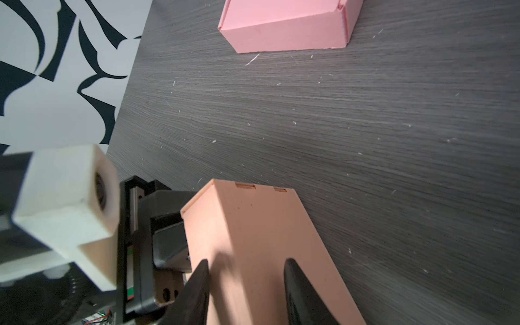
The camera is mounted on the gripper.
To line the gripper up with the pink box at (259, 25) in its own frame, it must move 0.124 meters up.
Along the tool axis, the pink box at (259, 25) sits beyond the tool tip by 0.175 meters.
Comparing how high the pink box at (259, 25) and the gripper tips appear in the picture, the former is higher.
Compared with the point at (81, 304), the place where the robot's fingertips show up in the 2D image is higher.
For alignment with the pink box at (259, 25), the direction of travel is right.
